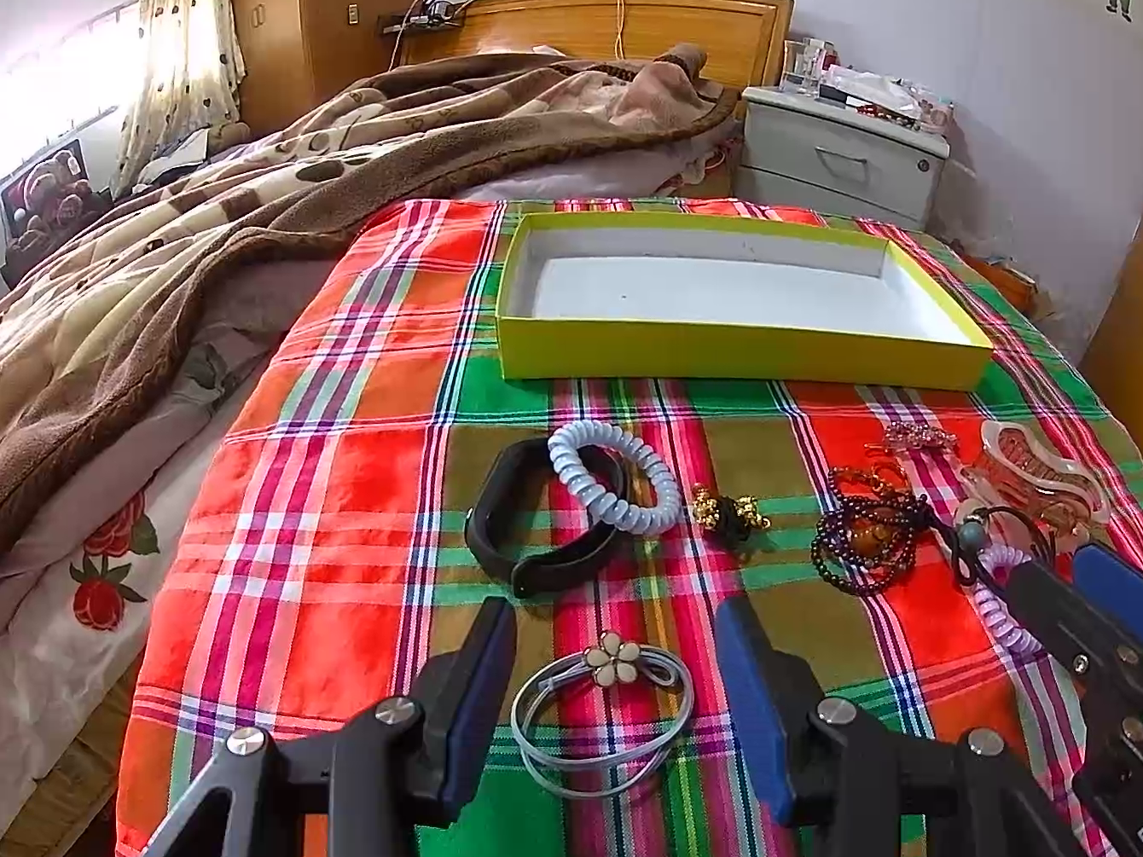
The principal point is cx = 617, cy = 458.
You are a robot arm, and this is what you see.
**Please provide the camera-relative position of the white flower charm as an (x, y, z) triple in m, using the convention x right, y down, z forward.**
[0.000, 0.054, 0.146]

